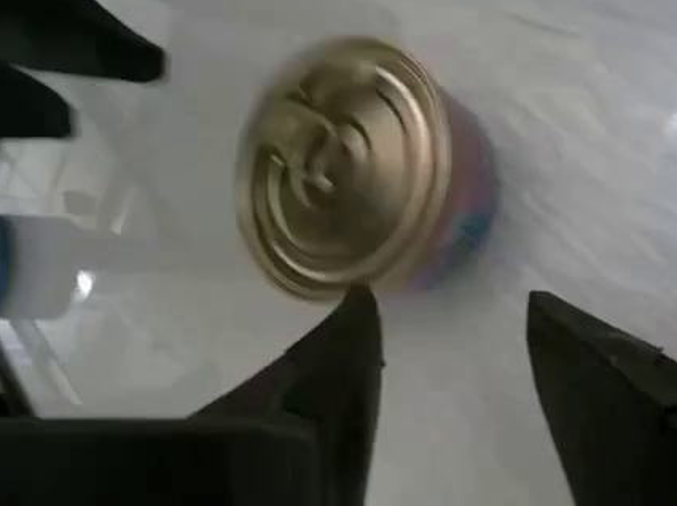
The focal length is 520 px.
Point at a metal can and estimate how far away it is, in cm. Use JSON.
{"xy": [367, 185], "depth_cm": 16.6}
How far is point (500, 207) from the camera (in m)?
0.19
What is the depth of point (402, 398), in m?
0.20
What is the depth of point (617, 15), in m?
0.17
